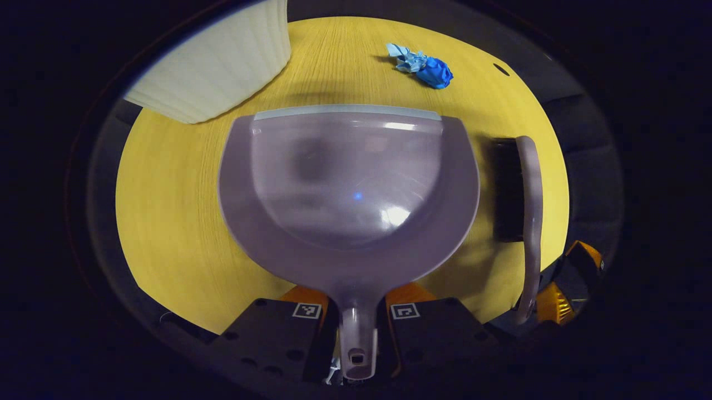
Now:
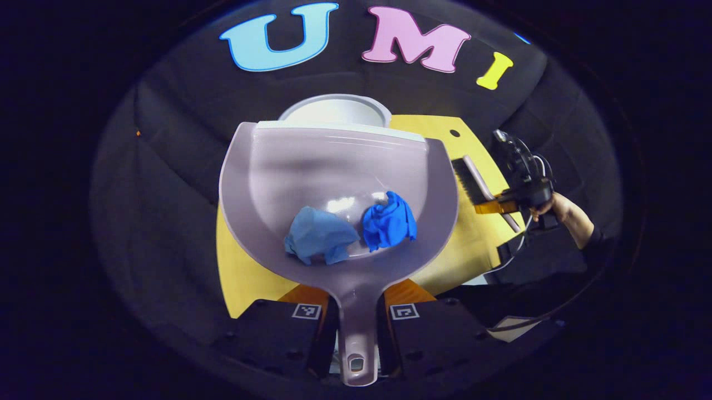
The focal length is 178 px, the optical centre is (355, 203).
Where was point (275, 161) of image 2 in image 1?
moved
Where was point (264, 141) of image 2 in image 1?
moved
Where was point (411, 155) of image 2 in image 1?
moved
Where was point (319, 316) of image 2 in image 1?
on the gripper
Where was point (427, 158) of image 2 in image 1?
moved
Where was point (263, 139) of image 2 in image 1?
moved
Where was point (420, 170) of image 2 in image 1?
moved
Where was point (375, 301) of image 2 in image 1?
on the gripper
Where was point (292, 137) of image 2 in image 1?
moved
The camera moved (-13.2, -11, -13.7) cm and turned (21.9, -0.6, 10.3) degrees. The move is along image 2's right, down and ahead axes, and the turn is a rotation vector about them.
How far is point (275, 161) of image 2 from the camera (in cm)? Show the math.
Match in image 1: it moved, so can't triangulate
Depth ≈ 14.2 cm
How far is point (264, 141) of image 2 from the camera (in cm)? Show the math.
Match in image 1: it moved, so can't triangulate
Depth ≈ 13.6 cm
